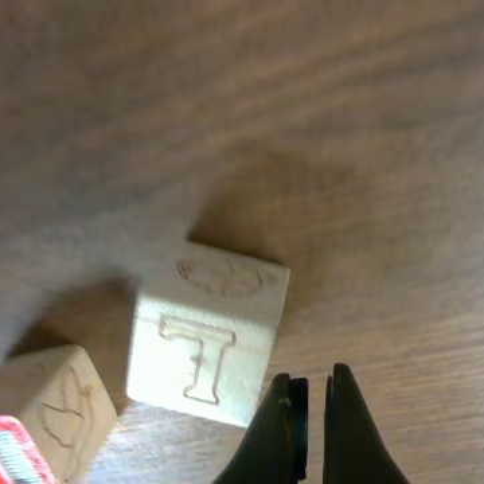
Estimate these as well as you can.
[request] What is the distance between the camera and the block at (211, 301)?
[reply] 0.101 m
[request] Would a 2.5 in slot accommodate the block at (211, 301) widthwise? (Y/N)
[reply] Y
